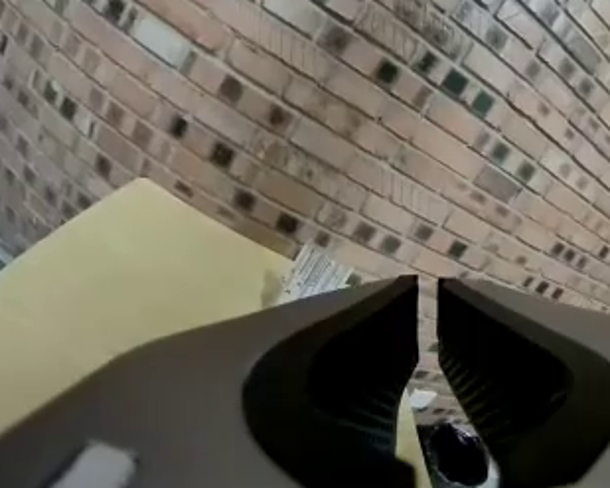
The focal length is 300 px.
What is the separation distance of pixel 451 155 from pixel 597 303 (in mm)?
814

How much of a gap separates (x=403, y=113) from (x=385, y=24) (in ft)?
0.555

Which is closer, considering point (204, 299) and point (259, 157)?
point (204, 299)

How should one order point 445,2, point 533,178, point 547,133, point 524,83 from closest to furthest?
point 445,2
point 524,83
point 547,133
point 533,178

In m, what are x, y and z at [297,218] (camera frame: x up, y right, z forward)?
(0.052, -0.017, 0.641)

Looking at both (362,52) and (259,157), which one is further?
(259,157)

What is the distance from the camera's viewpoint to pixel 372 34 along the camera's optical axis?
422mm

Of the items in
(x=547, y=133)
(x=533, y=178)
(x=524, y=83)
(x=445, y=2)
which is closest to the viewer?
(x=445, y=2)

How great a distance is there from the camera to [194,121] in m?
0.564

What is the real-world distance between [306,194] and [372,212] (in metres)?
0.137

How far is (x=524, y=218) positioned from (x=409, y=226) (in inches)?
11.22

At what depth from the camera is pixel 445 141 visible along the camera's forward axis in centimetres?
50.6

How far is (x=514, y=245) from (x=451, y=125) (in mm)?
363

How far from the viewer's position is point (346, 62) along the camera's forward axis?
45.7 centimetres

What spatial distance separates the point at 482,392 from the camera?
8.5cm

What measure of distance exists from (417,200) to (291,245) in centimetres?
28.6

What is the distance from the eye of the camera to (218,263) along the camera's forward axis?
1.932ft

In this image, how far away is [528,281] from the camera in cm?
67.8

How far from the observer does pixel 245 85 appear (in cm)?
51.1

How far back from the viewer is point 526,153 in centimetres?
48.9

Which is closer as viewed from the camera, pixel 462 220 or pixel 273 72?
pixel 273 72

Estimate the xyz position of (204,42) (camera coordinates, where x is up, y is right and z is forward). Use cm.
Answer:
(33.7, -20.9, 48.1)

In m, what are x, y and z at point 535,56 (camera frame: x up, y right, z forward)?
(0.350, 0.433, 0.374)
